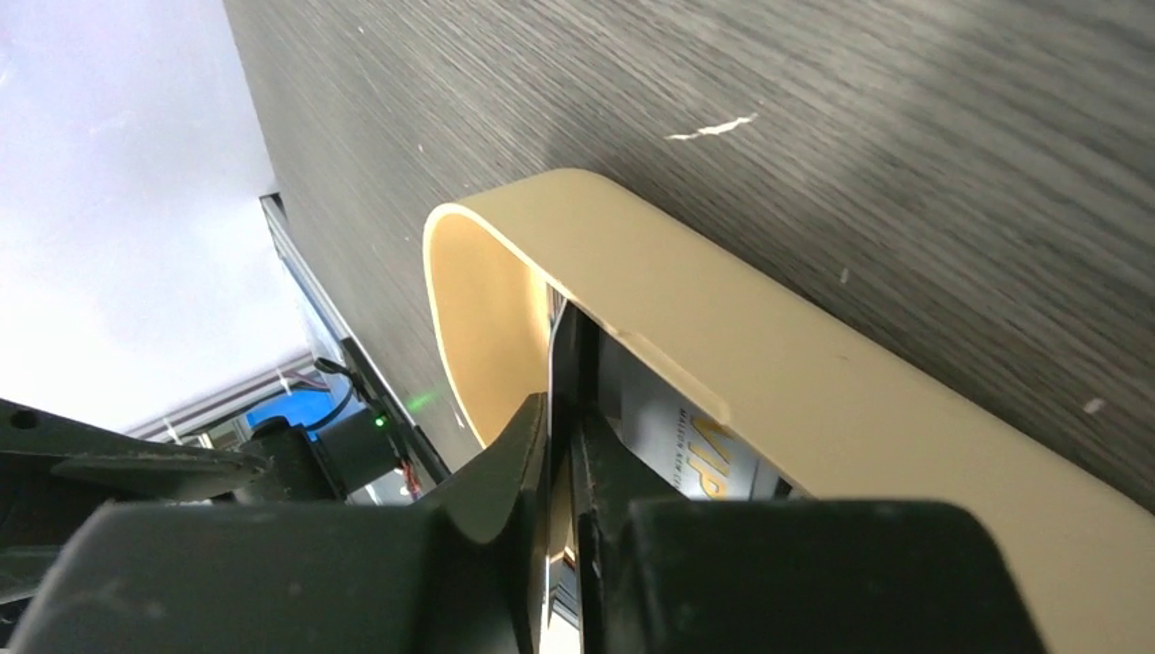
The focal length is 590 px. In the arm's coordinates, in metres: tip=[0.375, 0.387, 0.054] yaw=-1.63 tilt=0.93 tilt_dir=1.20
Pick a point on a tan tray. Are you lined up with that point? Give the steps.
Tan tray: at (868, 432)
Spot straight below the gripper: (669, 346)
Gap right in the image ~ 0.066 m
Gap up in the image ~ 0.036 m, ignoring height (the point only appears below the landing spot because of the viewpoint)
Image right, in the arm's axes = (cos(yaw), sin(yaw)) = (cos(-1.63), sin(-1.63)) = (-0.059, -0.998)
Image up, in the arm's axes = (-sin(yaw), cos(yaw)) = (0.998, -0.059)
Move = gap right * image right + gap up * image up = 0.066 * (-0.059, -0.998) + 0.036 * (0.998, -0.059) = (0.032, -0.068) m
Goal = tip + move = (0.375, 0.387) + (0.032, -0.068) = (0.407, 0.319) m
Length of the move = sqrt(0.032**2 + (-0.068)**2) = 0.075 m
Lined up (within 0.02 m)? 0.075 >= 0.02, so no
